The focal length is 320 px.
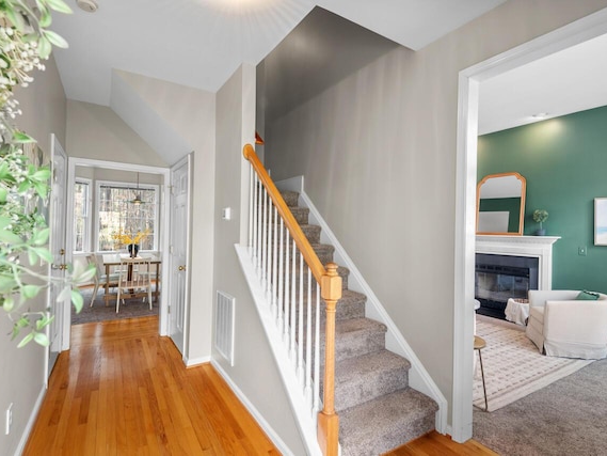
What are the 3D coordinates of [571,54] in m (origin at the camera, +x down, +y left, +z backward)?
(-1.68, -2.59, -3.17)

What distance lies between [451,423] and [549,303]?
2406 millimetres

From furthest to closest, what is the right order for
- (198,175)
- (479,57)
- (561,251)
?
(561,251), (198,175), (479,57)

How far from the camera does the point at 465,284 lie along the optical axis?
6.93ft

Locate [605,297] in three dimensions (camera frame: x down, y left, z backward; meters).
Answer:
(0.79, -3.45, -3.76)

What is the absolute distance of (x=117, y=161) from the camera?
3.70 meters

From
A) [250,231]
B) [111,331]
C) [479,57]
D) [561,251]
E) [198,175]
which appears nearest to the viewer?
[479,57]

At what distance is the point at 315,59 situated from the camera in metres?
3.56

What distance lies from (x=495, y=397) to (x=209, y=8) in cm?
368

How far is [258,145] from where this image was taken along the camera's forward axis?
4.86 metres

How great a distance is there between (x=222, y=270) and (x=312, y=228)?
1.04m

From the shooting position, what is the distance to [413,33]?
2.26 m

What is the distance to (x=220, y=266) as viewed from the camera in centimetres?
309

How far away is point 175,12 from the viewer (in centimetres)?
212

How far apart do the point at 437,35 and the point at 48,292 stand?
3.72 m

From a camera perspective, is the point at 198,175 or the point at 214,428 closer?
the point at 214,428

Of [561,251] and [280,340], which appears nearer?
[280,340]

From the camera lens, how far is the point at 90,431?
83.0 inches

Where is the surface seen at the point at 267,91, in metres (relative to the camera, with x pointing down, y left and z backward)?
(-2.02, 0.55, -4.69)

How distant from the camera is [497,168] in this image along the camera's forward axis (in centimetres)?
553

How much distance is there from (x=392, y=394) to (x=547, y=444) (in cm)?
99

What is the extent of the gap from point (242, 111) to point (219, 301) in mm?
1779

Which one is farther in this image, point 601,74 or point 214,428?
point 601,74
